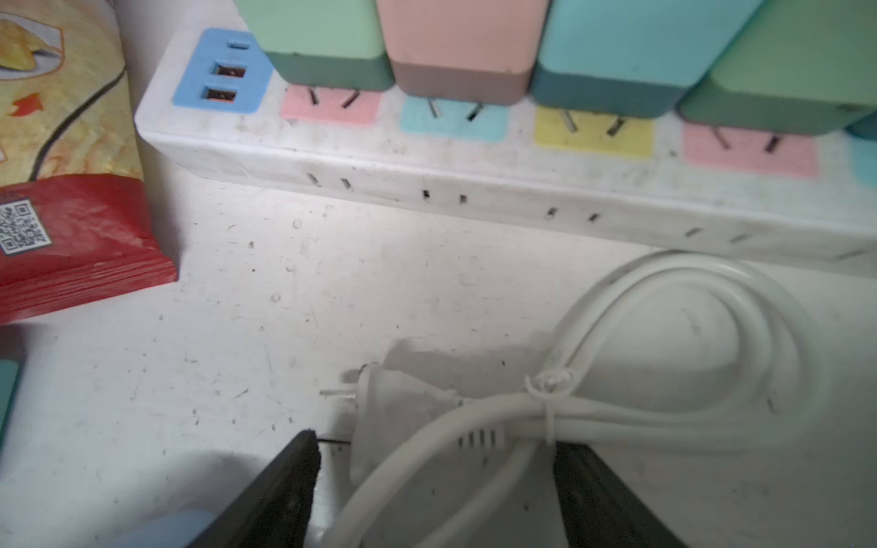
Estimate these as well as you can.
Operator: To slide the chip bag @ column 80, row 254 toward the centre of the photo, which side of it should I push, left or right?
Robot: left
Operator: To group a napkin with the power strip @ column 793, row 213, which side of the photo, left or right, should it be placed on?
Robot: right
Operator: In a sideways sweep starting at the far left edge of the camera view, does the gripper line up with the power strip @ column 793, row 213 after or before its current spot?
Robot: after
Operator: Which side should I shove the chip bag @ column 80, row 254 from, left or right, so it slides out of the frame across the more distant side edge?
Robot: left
